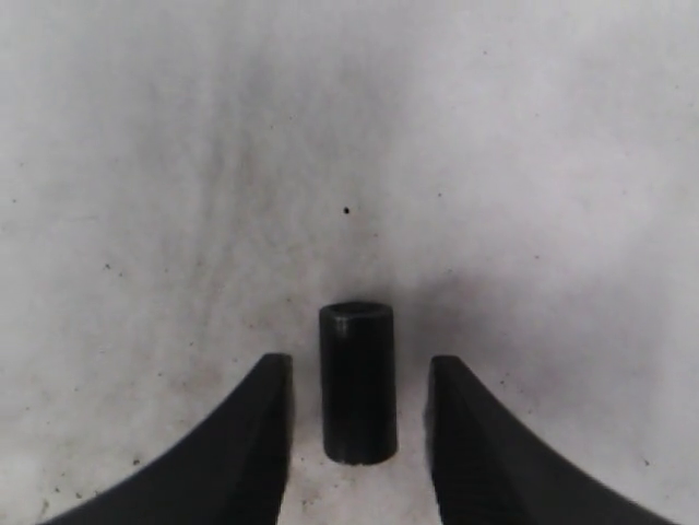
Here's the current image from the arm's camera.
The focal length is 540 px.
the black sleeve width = 0.7 inches
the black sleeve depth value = 4.9 inches
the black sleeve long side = 1.5 inches
